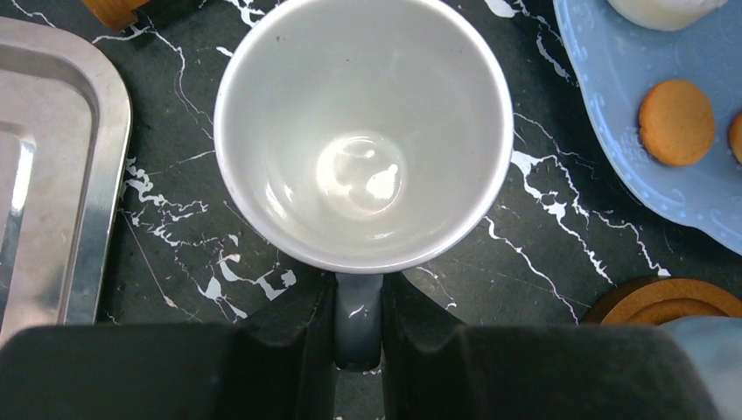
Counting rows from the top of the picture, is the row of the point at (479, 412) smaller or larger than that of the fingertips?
larger
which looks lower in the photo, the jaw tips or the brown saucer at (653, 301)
the brown saucer at (653, 301)
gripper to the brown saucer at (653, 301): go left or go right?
right
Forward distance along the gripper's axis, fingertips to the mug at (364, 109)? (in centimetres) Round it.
~2 cm
